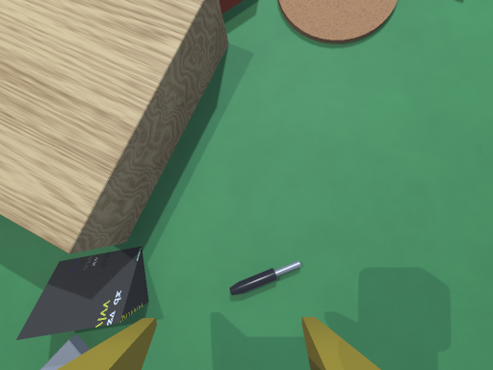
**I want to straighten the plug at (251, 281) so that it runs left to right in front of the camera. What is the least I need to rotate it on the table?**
22°

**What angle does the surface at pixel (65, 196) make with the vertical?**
90°

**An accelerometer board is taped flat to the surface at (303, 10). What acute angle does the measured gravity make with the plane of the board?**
90°

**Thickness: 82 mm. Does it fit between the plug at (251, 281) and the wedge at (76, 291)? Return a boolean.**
False

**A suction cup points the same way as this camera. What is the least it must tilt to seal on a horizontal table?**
8°

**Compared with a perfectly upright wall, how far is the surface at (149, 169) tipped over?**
0°

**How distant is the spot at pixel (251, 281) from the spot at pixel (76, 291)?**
110 mm

